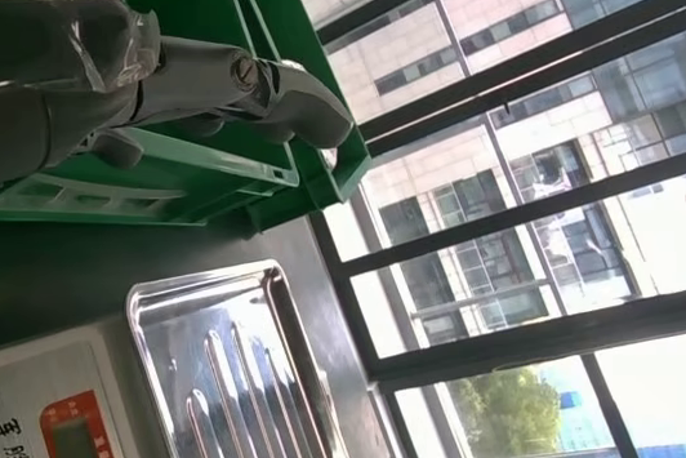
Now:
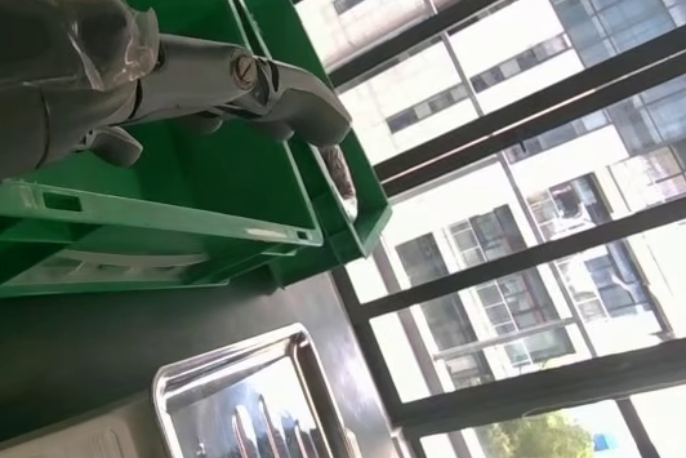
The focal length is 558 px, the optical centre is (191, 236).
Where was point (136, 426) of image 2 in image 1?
[111, 340]
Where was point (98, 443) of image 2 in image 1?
[74, 353]
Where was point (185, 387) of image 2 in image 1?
[158, 304]
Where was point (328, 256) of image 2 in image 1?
[305, 199]
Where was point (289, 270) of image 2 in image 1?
[268, 216]
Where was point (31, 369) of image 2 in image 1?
[11, 291]
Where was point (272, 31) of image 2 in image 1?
out of view
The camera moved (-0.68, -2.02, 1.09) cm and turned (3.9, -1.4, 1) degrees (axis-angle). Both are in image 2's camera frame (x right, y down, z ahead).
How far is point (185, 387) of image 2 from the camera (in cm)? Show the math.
Same point in image 1: (158, 304)
Lens distortion: small
Corrected for the turn = (158, 304) rotated by (-3.9, 1.4, -1) degrees = (173, 343)
Parallax in y = 343 - 387 = -44 px
Pixels from centre = 343 - 236 = 107 px
Depth = (focal length * move down - pixels from centre * move ahead) / parallax = (558 * (-2.02) - 107 * 1.09) / (-44) = (-1127.16 - 116.63) / (-44) = -1243.79 / (-44) = 28.3 cm
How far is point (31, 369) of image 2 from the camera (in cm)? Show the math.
Same point in image 1: (11, 291)
Lens distortion: small
Corrected for the turn = (11, 291) rotated by (-3.9, 1.4, -1) degrees = (26, 332)
Parallax in y = 332 - 369 = -37 px
Pixels from centre = 332 - 236 = 96 px
Depth = (focal length * move down - pixels from centre * move ahead) / parallax = (558 * (-2.02) - 96 * 1.09) / (-37) = (-1127.16 - 104.64) / (-37) = -1231.8 / (-37) = 33.3 cm
